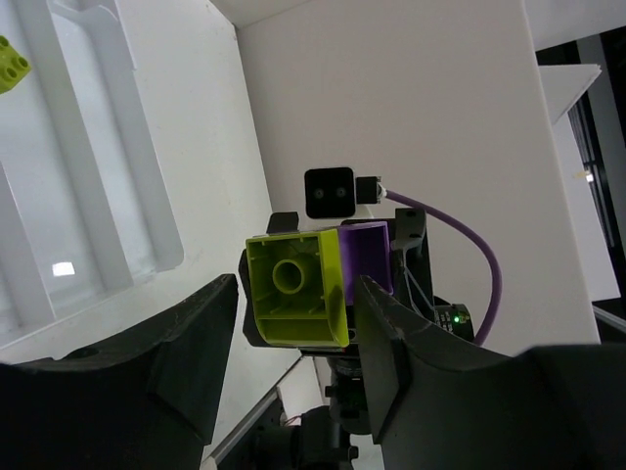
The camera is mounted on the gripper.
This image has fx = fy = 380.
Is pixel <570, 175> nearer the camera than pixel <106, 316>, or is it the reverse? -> pixel <106, 316>
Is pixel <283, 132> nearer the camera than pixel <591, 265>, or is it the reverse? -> pixel <283, 132>
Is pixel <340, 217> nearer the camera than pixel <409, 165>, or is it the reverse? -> pixel <340, 217>
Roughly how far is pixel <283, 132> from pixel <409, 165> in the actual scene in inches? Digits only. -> 10.9
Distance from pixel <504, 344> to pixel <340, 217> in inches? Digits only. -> 21.9
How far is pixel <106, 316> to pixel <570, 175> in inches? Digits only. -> 83.4
